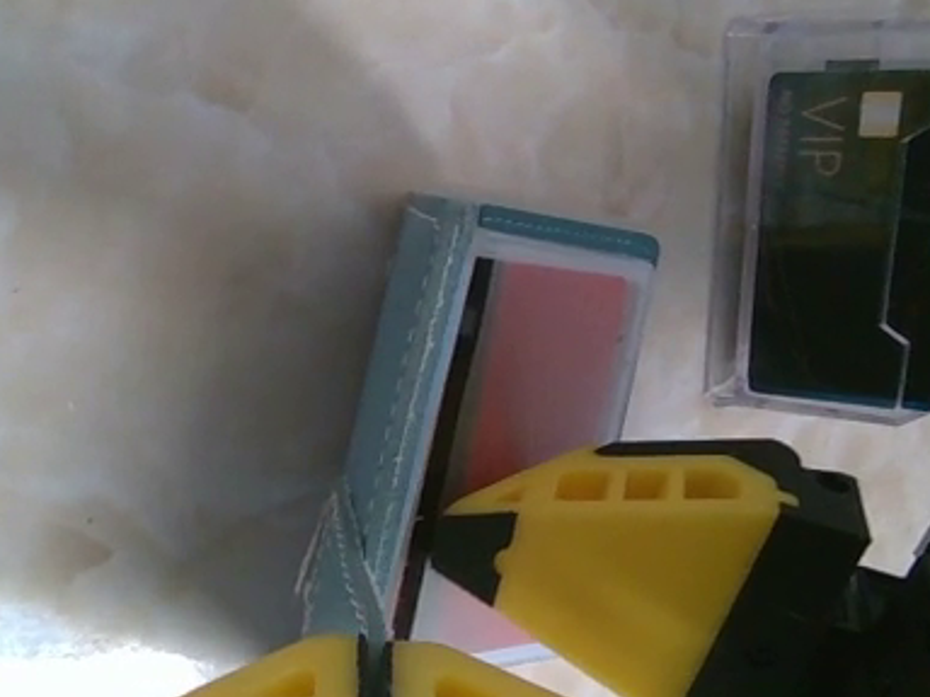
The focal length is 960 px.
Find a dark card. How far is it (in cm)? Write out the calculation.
Location: (873, 151)
Edges: (869, 404), (899, 71)
Span in the image = sqrt((899 - 869)^2 + (404 - 71)^2) = 334 px
Actual span: about 8.5 cm
Distance from the camera = focal length * actual span / span in the image = 960 * 8.5 / 334 = 24.4 cm
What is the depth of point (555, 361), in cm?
20.1
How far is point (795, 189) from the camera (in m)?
0.250
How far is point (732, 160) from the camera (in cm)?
25.5
